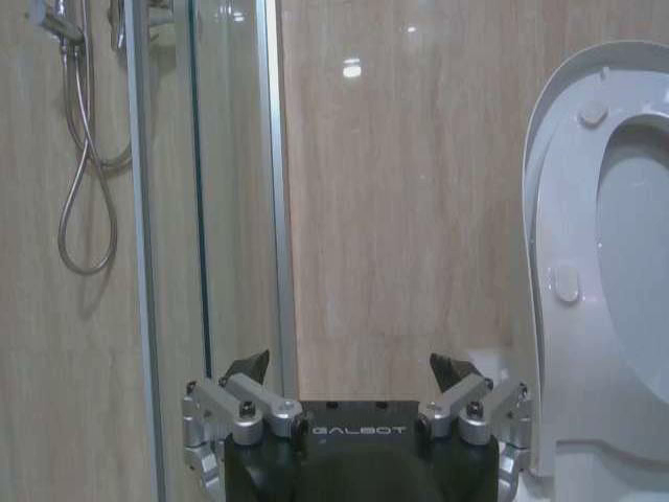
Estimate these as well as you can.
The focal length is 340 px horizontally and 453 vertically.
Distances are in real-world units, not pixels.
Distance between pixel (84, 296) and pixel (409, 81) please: 36.0 in.
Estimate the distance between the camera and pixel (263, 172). 30.7 in.
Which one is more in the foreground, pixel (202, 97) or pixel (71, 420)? Pixel (202, 97).
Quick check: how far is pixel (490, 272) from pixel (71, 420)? 42.1 in.
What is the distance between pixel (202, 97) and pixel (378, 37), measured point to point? 20.9 in.
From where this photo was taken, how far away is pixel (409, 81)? 31.9 in.
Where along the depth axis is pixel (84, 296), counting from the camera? 34.8 in.
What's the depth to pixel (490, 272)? 30.6 in.
